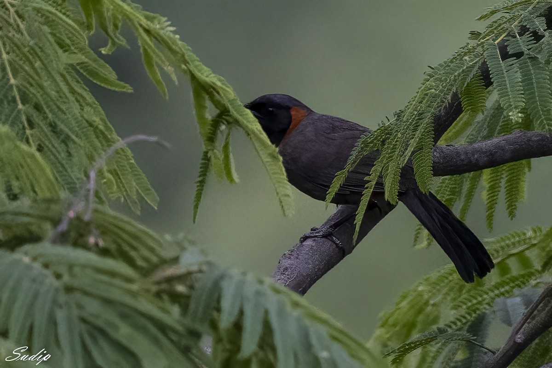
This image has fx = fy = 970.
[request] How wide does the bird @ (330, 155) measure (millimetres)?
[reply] That'd be about 90 millimetres.
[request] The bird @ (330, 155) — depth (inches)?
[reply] I'd estimate 29.3 inches.
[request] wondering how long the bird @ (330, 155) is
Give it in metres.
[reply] Probably 0.225 metres.
